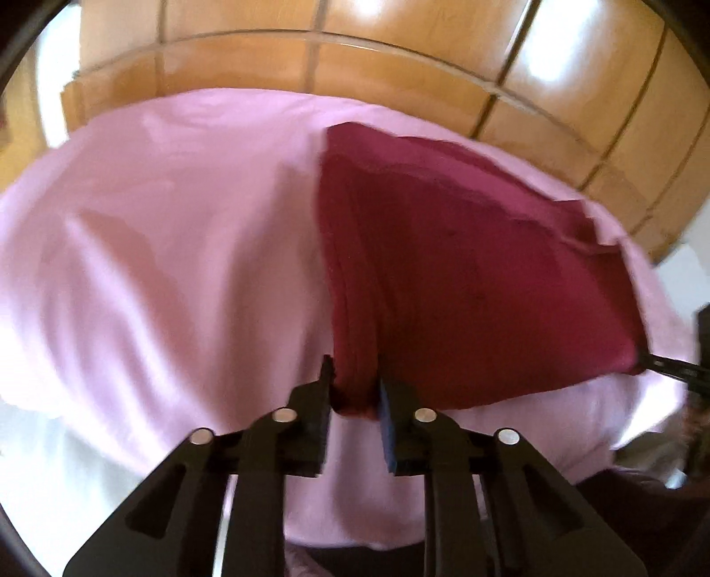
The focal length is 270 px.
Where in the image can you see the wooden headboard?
(399, 58)

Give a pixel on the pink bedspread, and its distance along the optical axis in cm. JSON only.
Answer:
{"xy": [168, 230], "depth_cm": 19.8}

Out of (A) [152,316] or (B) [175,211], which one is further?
(B) [175,211]

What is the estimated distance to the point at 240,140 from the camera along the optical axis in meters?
0.30

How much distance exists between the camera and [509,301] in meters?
0.17

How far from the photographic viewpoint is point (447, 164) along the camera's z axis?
0.27m

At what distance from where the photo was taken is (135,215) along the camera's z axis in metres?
0.20

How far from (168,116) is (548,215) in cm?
61.7

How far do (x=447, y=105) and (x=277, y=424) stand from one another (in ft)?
2.10

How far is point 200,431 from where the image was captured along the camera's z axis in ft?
0.20

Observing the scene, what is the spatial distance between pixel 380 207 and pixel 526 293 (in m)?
0.13

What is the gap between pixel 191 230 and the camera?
0.20m

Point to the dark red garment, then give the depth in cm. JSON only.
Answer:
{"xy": [466, 275], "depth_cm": 18.0}

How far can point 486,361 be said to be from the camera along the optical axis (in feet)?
0.49

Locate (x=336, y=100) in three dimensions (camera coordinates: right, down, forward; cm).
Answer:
(-3.4, -36.1, 41.2)

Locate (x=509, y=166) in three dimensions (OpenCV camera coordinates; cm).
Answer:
(29.7, -25.0, 42.3)

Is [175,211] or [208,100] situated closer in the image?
[175,211]

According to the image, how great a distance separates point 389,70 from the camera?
1.365ft

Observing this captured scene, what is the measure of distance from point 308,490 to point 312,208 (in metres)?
0.22

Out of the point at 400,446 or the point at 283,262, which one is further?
the point at 283,262
